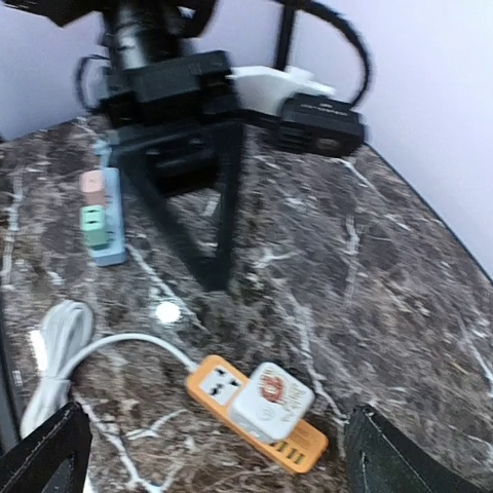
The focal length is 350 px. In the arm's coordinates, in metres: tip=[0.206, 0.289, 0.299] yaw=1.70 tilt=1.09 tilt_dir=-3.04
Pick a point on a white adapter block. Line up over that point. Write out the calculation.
White adapter block: at (263, 87)
Going straight down, the gripper lands at: (208, 462)
Offset right in the picture ≈ 0.025 m
Offset up in the picture ≈ 0.166 m
Picture right, in the arm's axes = (cos(yaw), sin(yaw)) = (cos(1.70), sin(1.70)) = (-0.129, 0.992)
Picture up, in the arm's axes = (-sin(yaw), cos(yaw)) = (-0.992, -0.129)
Move = offset right × picture right + offset up × picture up = 0.025 × (-0.129, 0.992) + 0.166 × (-0.992, -0.129) = (-0.168, 0.003) m
New position = tip + move = (0.206, 0.289) + (-0.168, 0.003) = (0.038, 0.292) m
Length of the move = √((-0.168)² + 0.003²) = 0.168 m
Lined up already (within 0.02 m)? 0.168 ≥ 0.02, so no
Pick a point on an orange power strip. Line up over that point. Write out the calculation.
Orange power strip: at (302, 449)
Going straight down, the gripper lands at: (208, 462)
Offset right in the picture ≈ 0.094 m
Offset up in the picture ≈ 0.008 m
Picture right, in the arm's axes = (cos(yaw), sin(yaw)) = (cos(1.70), sin(1.70)) = (-0.129, 0.992)
Picture up, in the arm's axes = (-sin(yaw), cos(yaw)) = (-0.992, -0.129)
Move = offset right × picture right + offset up × picture up = 0.094 × (-0.129, 0.992) + 0.008 × (-0.992, -0.129) = (-0.020, 0.092) m
New position = tip + move = (0.206, 0.289) + (-0.020, 0.092) = (0.186, 0.381) m
Length of the move = √((-0.020)² + 0.092²) = 0.094 m
Lined up already (within 0.02 m)? 0.094 ≥ 0.02, so no
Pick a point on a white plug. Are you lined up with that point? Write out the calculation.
White plug: at (270, 406)
Going straight down, the gripper lands at: (208, 462)
Offset right in the picture ≈ 0.052 m
Offset up in the picture ≈ 0.045 m
Picture right, in the arm's axes = (cos(yaw), sin(yaw)) = (cos(1.70), sin(1.70)) = (-0.129, 0.992)
Picture up, in the arm's axes = (-sin(yaw), cos(yaw)) = (-0.992, -0.129)
Move = offset right × picture right + offset up × picture up = 0.052 × (-0.129, 0.992) + 0.045 × (-0.992, -0.129) = (-0.051, 0.046) m
New position = tip + move = (0.206, 0.289) + (-0.051, 0.046) = (0.155, 0.335) m
Length of the move = √((-0.051)² + 0.046²) = 0.069 m
Lined up (within 0.02 m)? 0.069 ≥ 0.02, so no
